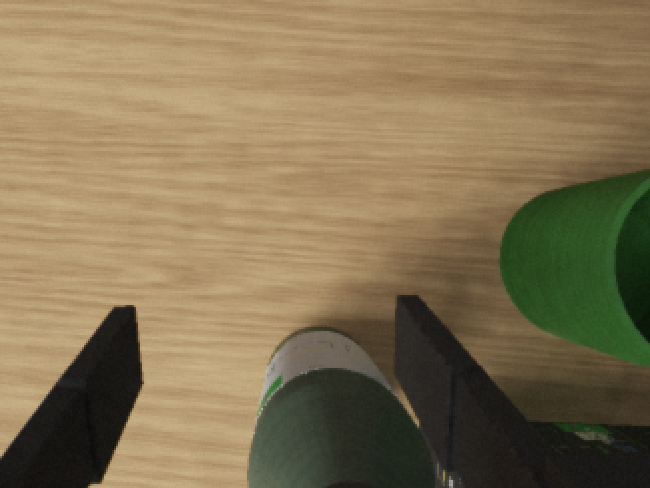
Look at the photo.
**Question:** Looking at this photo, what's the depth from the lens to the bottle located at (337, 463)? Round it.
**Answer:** 0.13 m

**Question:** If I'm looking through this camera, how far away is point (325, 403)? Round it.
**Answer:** 0.15 m

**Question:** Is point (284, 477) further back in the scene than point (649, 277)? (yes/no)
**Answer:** no

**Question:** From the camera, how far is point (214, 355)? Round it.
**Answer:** 0.26 m

